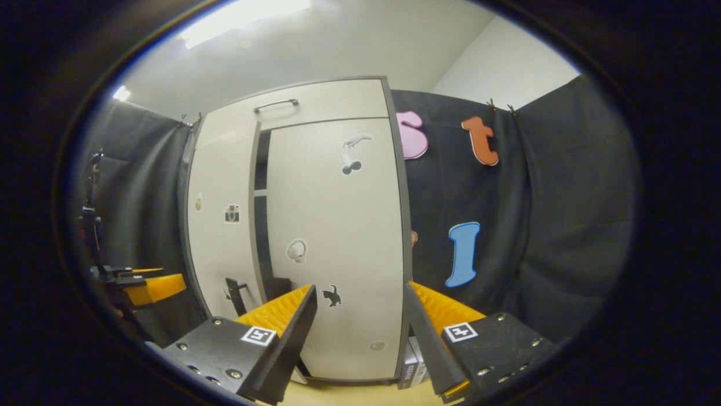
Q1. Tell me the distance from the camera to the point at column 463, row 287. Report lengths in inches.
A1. 24.6in

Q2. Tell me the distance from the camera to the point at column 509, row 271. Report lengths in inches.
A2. 23.9in

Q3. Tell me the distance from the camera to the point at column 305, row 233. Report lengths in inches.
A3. 12.4in

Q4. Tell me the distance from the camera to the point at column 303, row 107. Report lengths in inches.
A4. 13.9in

